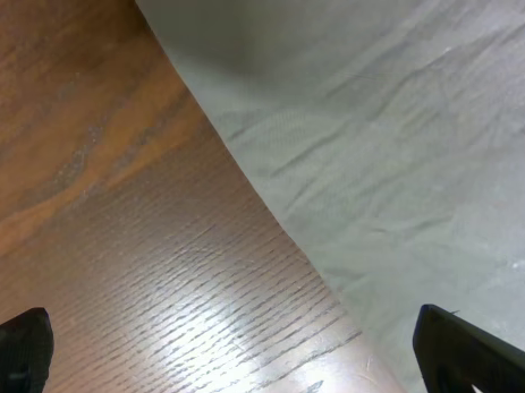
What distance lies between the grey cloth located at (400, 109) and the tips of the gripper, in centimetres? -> ~15.6 cm
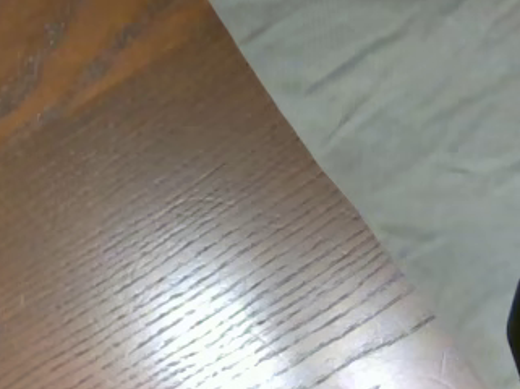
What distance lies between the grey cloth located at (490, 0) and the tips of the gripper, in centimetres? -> ~15.5 cm
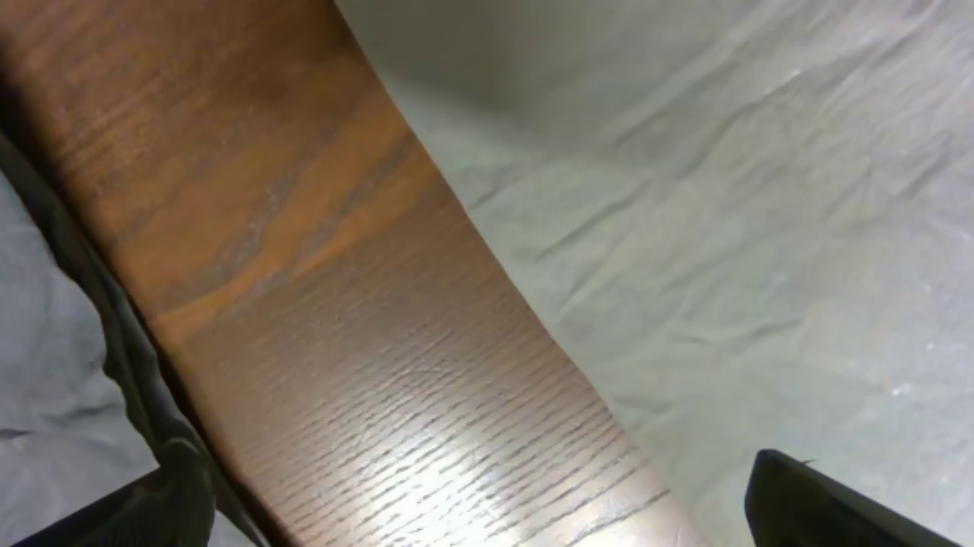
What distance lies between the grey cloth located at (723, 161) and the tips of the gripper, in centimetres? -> ~15.5 cm
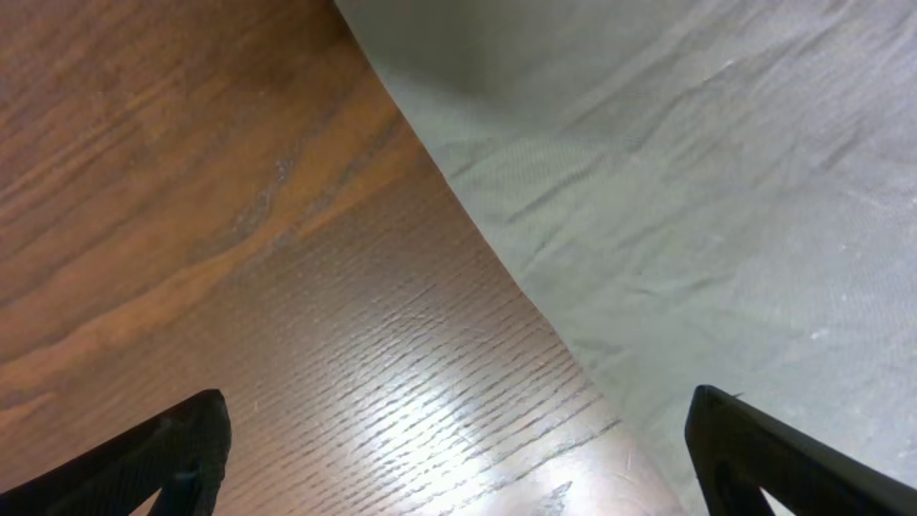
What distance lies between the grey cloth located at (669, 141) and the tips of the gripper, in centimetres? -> ~15.5 cm
